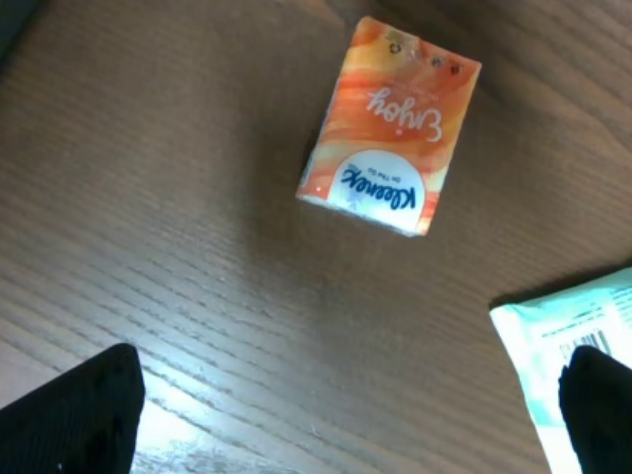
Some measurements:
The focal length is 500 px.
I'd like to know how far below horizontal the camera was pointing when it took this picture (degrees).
86
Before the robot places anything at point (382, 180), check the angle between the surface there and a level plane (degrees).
5
